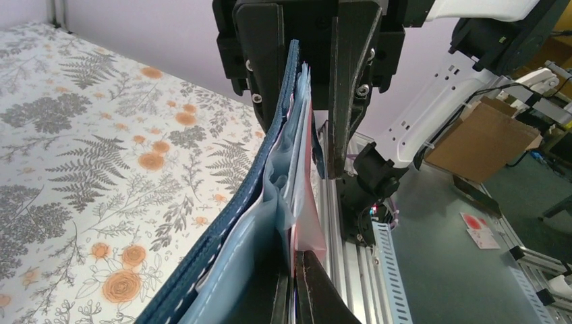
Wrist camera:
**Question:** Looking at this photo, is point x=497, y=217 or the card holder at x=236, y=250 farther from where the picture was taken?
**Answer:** Point x=497, y=217

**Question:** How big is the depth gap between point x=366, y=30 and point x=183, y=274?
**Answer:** Roughly 6.0 cm

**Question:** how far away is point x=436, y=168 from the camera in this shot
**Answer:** Roughly 92.1 cm

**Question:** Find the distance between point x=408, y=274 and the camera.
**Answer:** Roughly 54.1 cm

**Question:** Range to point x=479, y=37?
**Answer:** Roughly 39.5 cm

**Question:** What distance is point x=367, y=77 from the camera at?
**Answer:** Roughly 16.0 cm

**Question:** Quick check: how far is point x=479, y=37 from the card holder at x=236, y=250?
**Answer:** Roughly 46.6 cm

